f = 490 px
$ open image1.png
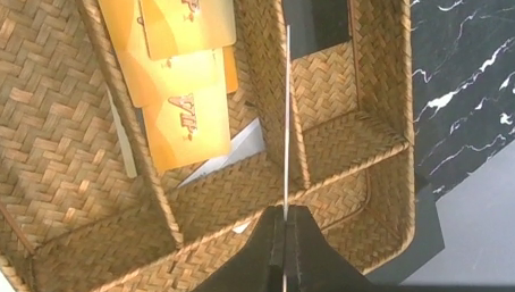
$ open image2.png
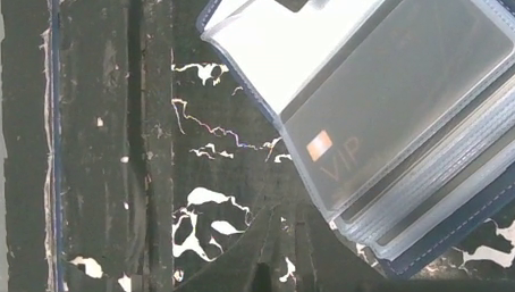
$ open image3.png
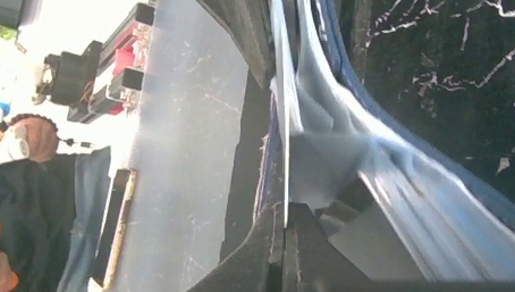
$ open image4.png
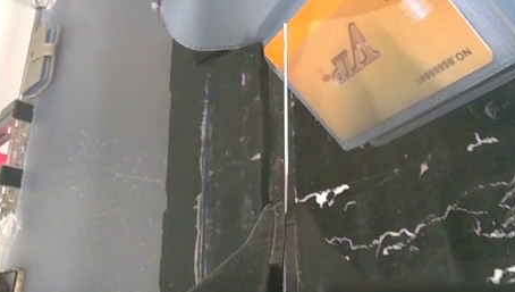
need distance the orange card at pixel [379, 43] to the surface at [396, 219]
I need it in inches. 4.9 in
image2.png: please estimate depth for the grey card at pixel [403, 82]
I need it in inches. 6.6 in
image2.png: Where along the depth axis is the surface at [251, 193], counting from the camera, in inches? 9.4 in
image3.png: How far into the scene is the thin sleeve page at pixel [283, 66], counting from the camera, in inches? 5.8 in
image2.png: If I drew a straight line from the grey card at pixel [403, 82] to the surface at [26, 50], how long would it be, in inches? 10.3 in
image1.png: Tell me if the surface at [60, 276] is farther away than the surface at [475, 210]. Nope
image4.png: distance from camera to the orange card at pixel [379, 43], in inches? 7.3 in
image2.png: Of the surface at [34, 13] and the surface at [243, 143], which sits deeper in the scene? The surface at [34, 13]
